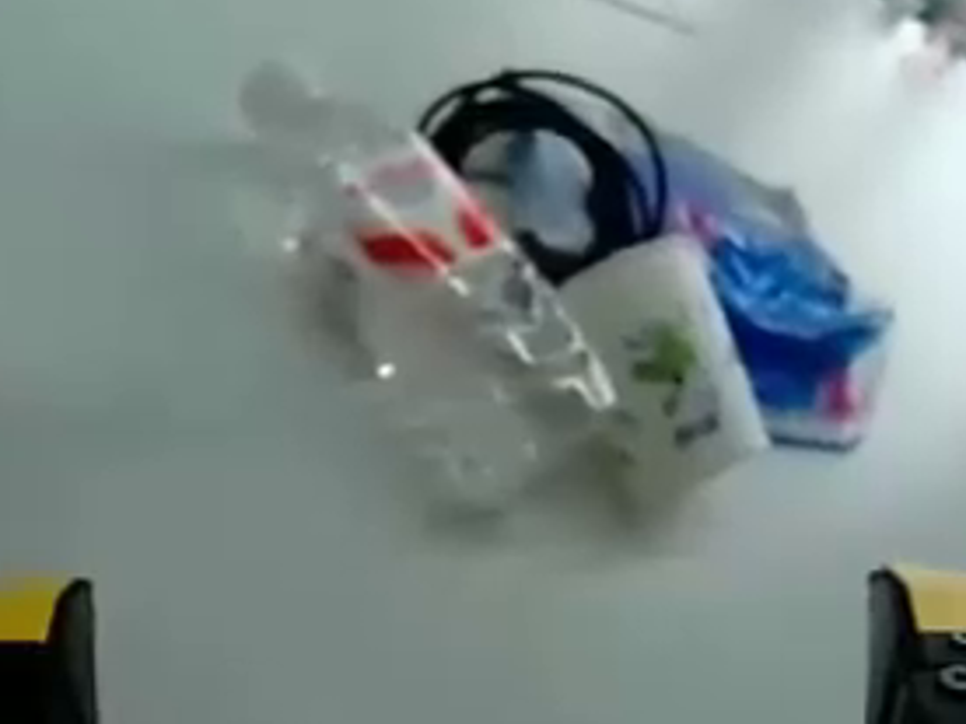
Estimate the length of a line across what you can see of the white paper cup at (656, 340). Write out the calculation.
Actual size ≈ 8.3 cm
Endpoints: (626, 249), (703, 481)
Apparent size = sqrt((703 - 626)^2 + (481 - 249)^2) = 244 px
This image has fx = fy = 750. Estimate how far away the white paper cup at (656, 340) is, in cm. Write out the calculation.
Distance = focal length * actual size / apparent size = 750 * 8.3 / 244 = 25.5 cm
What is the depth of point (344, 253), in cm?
22.9
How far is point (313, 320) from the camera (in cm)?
25.8
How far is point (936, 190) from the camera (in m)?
0.687
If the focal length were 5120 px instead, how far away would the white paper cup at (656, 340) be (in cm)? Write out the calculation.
Distance = focal length * actual size / apparent size = 5120 * 8.3 / 244 = 174.2 cm
